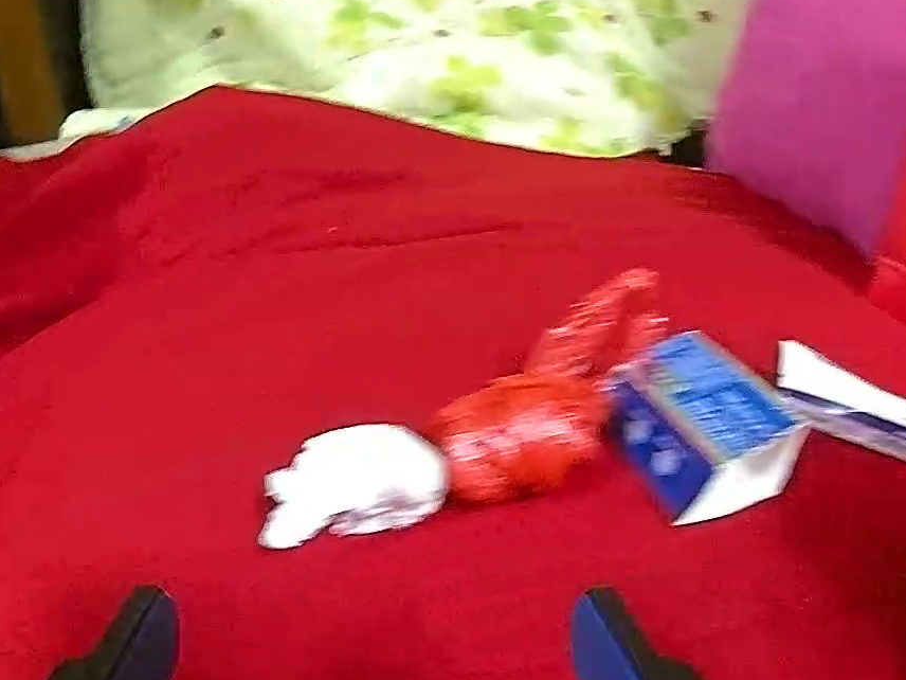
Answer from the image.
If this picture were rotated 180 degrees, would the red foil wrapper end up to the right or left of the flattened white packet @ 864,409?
right
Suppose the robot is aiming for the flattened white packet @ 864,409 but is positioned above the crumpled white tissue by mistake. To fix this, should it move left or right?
right
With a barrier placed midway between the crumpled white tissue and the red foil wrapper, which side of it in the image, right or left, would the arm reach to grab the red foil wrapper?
right
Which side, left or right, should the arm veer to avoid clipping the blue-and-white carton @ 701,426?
left
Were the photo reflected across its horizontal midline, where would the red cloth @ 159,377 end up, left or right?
left
